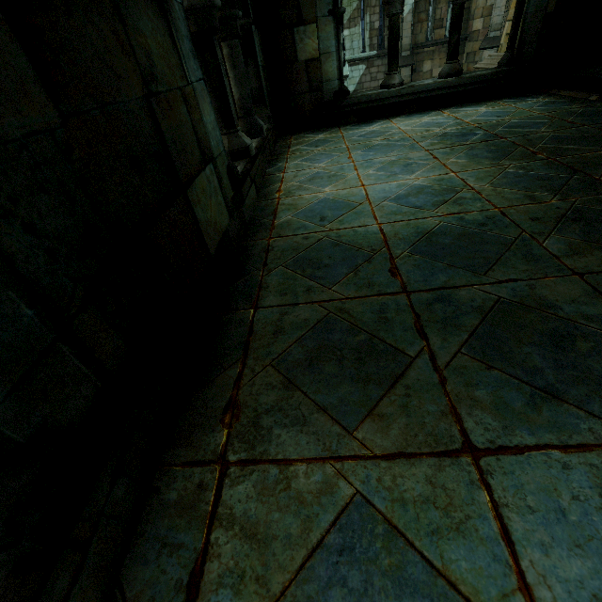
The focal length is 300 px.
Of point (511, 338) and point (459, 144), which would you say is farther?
point (459, 144)

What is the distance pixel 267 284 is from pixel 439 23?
22003 mm

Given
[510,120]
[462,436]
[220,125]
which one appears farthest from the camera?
[510,120]

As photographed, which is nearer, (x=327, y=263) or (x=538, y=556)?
(x=538, y=556)

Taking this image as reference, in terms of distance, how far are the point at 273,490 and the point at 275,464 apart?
0.27ft

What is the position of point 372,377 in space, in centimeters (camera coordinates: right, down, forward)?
(31, 33, 128)

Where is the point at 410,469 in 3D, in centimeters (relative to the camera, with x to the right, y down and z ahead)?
(36, 56, 99)

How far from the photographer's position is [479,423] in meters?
1.07

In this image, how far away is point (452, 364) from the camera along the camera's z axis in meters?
1.27

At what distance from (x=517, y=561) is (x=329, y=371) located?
2.62 ft

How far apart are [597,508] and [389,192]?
2511 mm

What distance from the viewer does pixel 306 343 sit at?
1492mm

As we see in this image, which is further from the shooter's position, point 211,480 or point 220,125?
point 220,125

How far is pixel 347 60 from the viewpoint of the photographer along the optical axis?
1717 cm

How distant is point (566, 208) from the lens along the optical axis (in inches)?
82.4

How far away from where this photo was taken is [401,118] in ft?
16.9

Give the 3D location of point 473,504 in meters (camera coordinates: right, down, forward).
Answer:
(0.51, 0.60, 0.89)

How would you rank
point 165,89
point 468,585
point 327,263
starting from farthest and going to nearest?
point 327,263 → point 165,89 → point 468,585

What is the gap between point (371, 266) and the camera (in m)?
1.92

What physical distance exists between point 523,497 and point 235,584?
2.84 ft

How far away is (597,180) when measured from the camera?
234cm

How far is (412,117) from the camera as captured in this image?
5.13m

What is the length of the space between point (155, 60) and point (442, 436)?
203 cm
